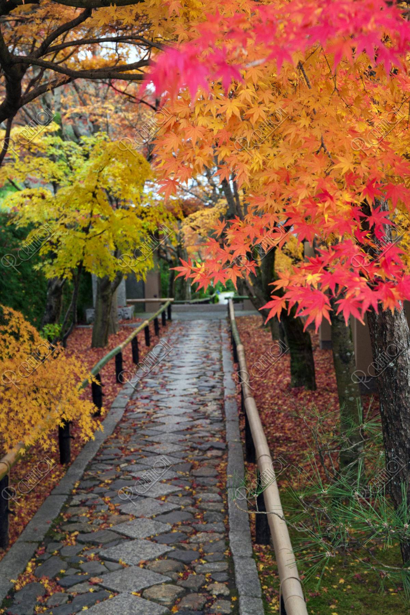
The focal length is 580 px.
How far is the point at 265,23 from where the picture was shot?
2.46 meters

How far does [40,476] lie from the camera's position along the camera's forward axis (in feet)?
20.5

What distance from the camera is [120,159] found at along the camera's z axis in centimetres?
895

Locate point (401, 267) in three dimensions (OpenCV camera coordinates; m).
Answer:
(0.91, -0.18, 2.69)

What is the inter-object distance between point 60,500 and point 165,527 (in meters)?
1.20

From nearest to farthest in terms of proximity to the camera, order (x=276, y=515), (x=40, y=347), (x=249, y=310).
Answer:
(x=276, y=515) < (x=40, y=347) < (x=249, y=310)

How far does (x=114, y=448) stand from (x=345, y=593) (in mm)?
3892

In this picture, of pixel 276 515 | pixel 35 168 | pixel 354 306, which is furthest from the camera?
pixel 35 168

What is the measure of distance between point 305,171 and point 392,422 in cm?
188

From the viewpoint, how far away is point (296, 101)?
3412 mm

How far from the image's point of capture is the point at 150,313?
72.7ft

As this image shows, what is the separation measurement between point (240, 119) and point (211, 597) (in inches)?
129

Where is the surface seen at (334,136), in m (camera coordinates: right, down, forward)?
(0.74, -0.97, 3.30)

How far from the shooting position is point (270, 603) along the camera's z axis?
4.07m

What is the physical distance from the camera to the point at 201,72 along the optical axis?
7.22 ft

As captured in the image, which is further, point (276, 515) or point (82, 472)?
point (82, 472)

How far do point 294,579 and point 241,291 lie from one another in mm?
11896

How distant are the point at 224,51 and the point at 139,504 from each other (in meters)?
4.43

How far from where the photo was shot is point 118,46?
9789 millimetres

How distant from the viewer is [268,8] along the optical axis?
2.72 m

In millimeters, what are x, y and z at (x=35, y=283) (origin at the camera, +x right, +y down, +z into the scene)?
(-3722, -522, 12758)

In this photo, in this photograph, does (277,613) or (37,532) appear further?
(37,532)
